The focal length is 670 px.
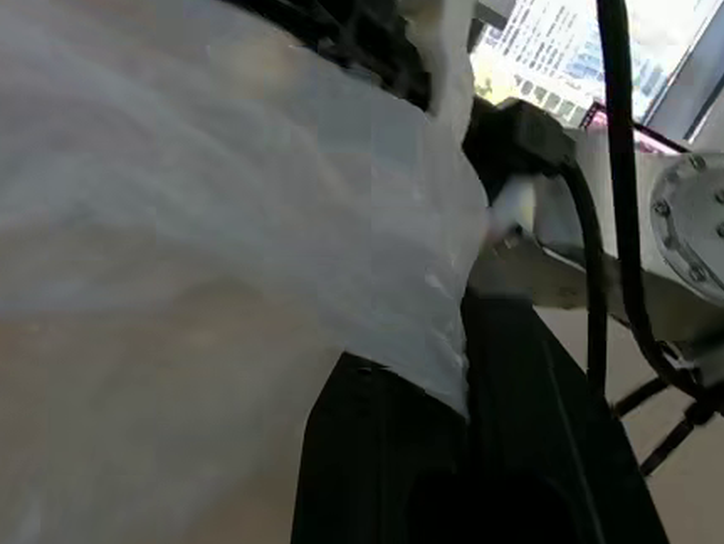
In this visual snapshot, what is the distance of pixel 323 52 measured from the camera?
126 mm

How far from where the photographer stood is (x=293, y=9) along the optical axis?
12.3 centimetres

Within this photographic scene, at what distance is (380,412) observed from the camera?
6.7 cm

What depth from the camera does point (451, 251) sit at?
8.1 cm

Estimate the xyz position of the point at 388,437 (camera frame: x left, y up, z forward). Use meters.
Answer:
(-0.003, -0.016, 0.065)

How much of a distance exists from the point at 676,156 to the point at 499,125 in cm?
6.2

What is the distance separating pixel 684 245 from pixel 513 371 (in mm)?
152

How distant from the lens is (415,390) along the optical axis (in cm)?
6.9

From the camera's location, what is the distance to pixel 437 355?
0.238 feet

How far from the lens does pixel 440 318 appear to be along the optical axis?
76 mm

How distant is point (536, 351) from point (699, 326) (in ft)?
0.521

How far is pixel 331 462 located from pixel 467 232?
0.036m

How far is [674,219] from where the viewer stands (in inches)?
7.78

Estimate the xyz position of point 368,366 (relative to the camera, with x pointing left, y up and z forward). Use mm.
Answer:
(-1, -10, 72)

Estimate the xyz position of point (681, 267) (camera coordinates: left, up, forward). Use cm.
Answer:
(-9.5, 0.1, 19.5)

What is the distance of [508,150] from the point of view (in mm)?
183

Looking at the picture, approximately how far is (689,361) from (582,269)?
52 millimetres

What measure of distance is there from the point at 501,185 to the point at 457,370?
0.128 meters
